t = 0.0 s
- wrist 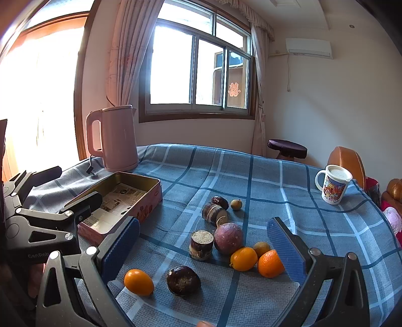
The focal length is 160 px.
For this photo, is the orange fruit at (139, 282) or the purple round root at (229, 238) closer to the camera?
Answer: the orange fruit
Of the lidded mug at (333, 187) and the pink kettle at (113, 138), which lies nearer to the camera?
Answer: the lidded mug
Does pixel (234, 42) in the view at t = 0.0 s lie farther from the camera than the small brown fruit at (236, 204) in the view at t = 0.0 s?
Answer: yes
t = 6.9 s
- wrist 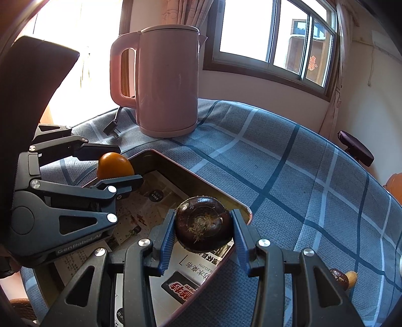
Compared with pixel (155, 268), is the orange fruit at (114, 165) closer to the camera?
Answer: no
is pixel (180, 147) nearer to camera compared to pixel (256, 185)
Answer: no
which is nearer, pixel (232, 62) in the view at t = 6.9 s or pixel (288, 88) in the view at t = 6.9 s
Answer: pixel (232, 62) in the view at t = 6.9 s
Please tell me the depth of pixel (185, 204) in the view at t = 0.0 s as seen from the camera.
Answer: 34.9cm
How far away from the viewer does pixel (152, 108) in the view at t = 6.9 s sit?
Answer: 26.8cm
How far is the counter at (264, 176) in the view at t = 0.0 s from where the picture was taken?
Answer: 46.7cm
